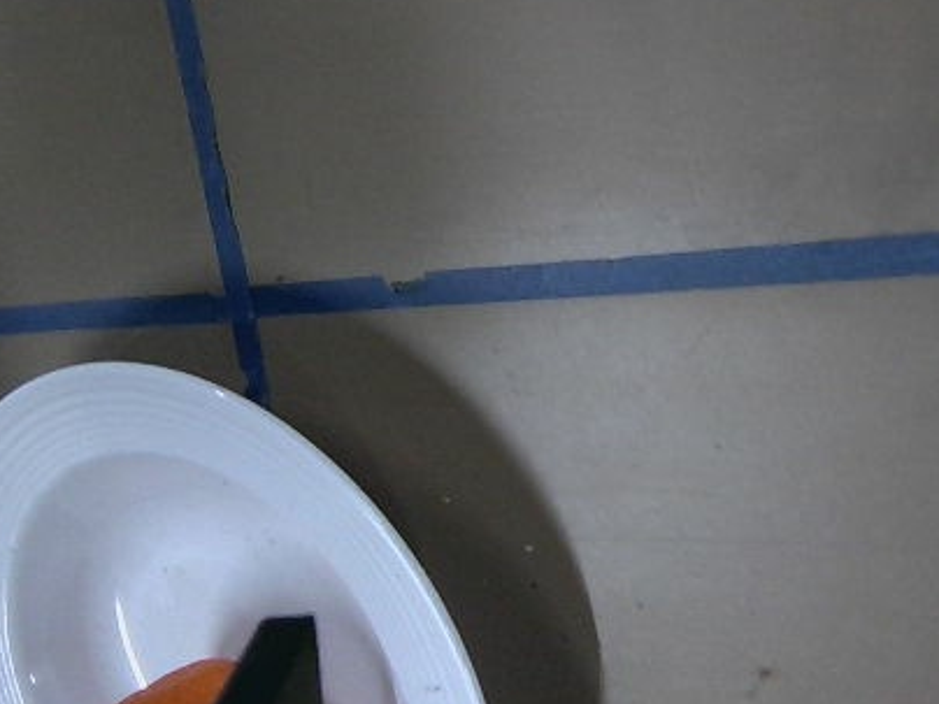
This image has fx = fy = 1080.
If the gripper moves 430 mm in the direction it points, is it still short of the plate at (131, 512), or not? True or false?
False.
The plate at (131, 512): left or right of the hand?
Left.
